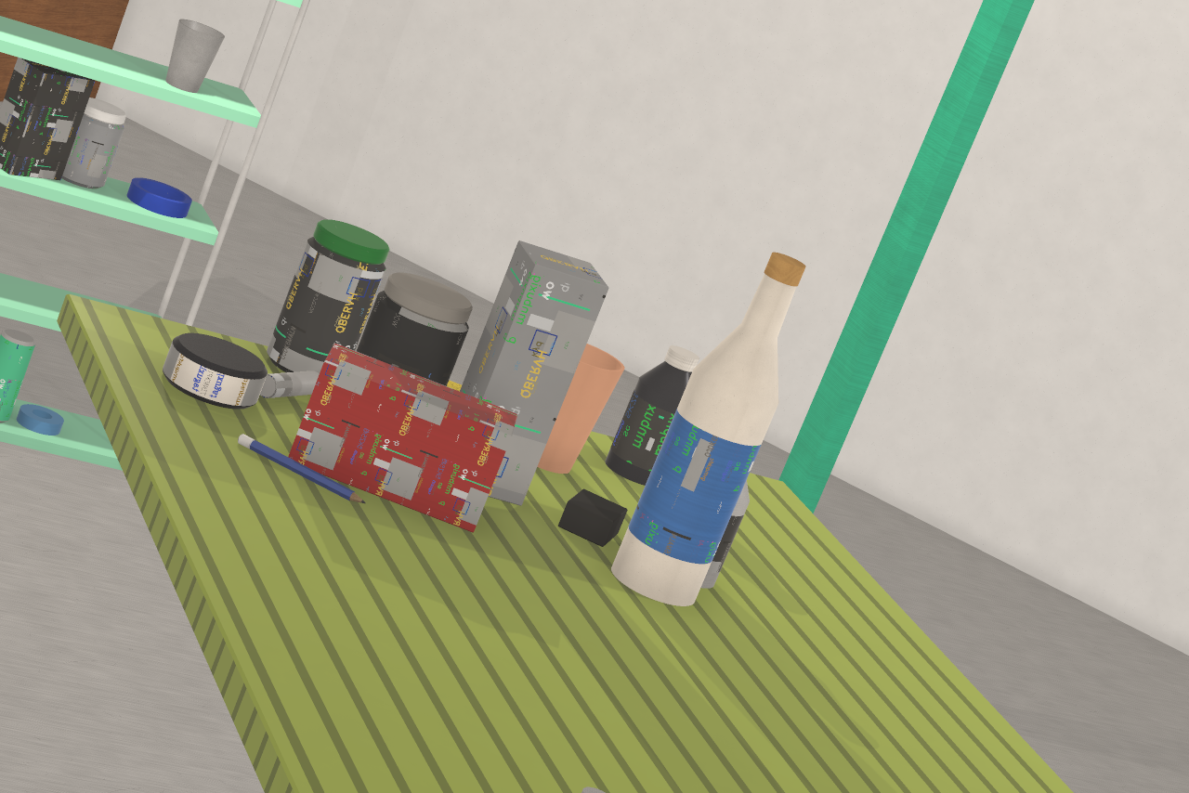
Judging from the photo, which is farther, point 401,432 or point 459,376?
point 459,376

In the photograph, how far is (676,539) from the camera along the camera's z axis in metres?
2.380

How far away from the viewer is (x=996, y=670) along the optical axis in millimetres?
5105

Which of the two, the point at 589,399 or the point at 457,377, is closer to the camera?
the point at 589,399

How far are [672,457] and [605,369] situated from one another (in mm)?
234

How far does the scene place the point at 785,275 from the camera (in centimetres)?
234.3

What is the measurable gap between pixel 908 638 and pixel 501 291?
1.564 feet

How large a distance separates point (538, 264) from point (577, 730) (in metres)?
0.504

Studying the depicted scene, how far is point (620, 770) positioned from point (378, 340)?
0.568m

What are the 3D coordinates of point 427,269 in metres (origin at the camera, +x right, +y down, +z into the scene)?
(-0.361, -0.275, 6.257)

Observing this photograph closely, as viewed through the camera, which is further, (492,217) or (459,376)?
(492,217)

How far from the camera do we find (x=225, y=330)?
17.290 ft

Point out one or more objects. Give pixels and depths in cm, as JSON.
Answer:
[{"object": "jar", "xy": [328, 295], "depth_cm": 257.0}, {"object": "box", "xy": [533, 353], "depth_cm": 244.6}]

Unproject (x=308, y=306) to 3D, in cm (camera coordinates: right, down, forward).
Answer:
(-25.5, -8.0, 257.6)

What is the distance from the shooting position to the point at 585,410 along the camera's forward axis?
2.602 metres

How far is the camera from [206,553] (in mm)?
2109

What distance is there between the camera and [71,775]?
11.050 ft

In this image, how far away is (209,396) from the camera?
7.964ft
